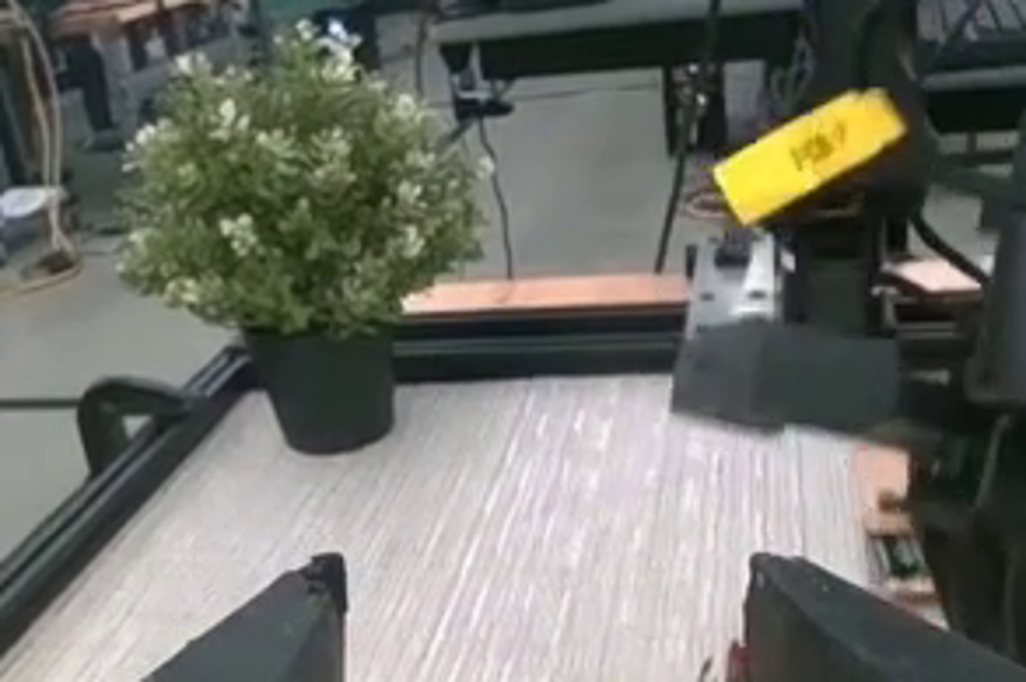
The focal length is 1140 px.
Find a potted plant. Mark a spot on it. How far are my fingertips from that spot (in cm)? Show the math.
Where the fingertips would meet: at (534, 589), depth ~ 11.0 cm
Potted plant: at (299, 194), depth ~ 53.0 cm
Ahead = object depth - fingertip depth = 53.0 - 11.0 = 42.0 cm
Right of the fingertips ~ -7.1 cm
Down from the fingertips ~ -11.1 cm
Straight-line distance = sqrt(ahead**2 + right**2 + down**2) = sqrt(42.0**2 + (-7.1)**2 + (-11.1)**2) = 44.0 cm
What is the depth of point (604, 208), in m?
3.523
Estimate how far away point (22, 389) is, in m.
3.130
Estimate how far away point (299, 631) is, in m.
0.088
